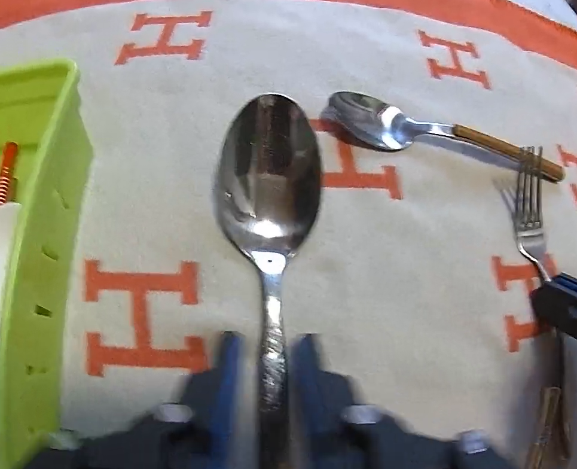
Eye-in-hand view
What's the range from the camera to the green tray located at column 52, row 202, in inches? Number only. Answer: 4.2
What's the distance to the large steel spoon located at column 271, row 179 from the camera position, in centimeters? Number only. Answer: 12.9
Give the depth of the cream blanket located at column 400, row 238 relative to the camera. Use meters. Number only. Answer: 0.148
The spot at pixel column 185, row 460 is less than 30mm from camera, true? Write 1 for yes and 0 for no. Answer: 0
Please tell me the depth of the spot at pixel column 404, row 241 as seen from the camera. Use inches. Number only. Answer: 5.8
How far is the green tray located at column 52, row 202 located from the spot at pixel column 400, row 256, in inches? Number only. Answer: 5.2
